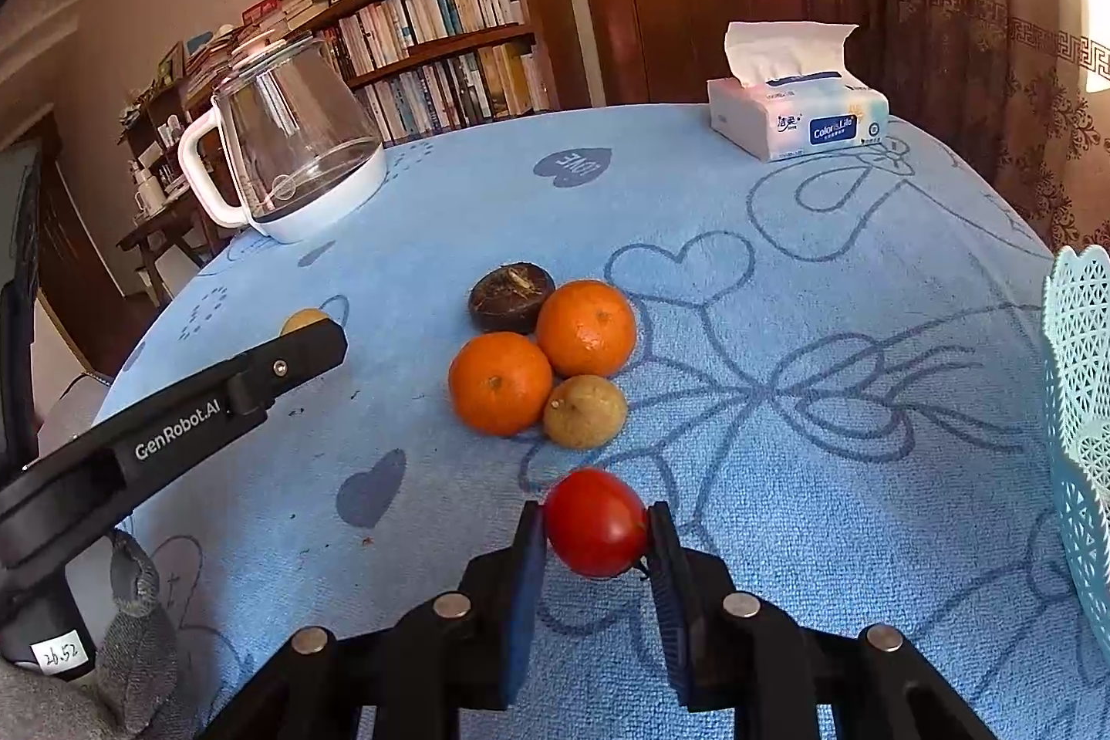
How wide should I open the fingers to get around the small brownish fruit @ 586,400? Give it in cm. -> Approximately 2.9 centimeters
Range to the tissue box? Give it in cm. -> Approximately 26.7 centimeters
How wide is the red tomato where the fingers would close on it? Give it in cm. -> Approximately 2.8 centimeters
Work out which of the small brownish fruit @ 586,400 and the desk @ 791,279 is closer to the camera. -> The small brownish fruit
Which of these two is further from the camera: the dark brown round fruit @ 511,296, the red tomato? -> The dark brown round fruit
